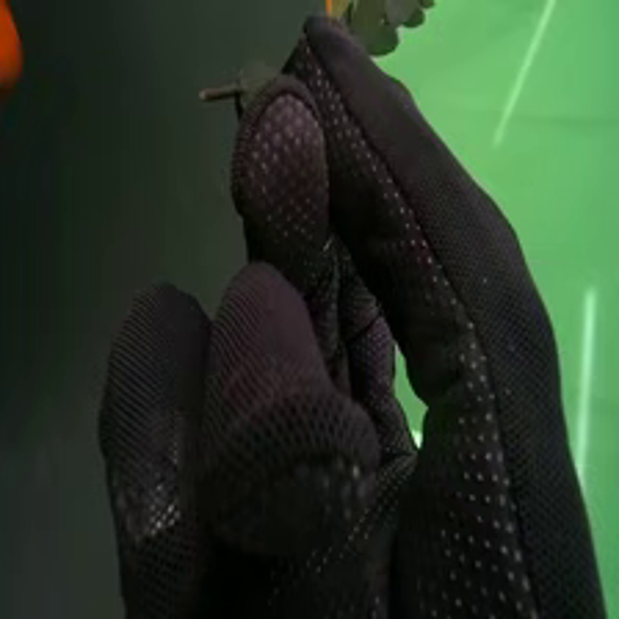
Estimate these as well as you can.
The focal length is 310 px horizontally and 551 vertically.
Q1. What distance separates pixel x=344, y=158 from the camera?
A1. About 7.0 centimeters

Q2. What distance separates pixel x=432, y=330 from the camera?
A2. About 6.4 centimeters

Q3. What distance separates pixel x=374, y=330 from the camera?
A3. About 10.8 centimeters

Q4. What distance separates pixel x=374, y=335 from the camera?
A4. About 10.7 centimeters

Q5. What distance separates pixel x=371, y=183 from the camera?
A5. About 6.8 centimeters

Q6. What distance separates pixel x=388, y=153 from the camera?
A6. About 6.7 centimeters

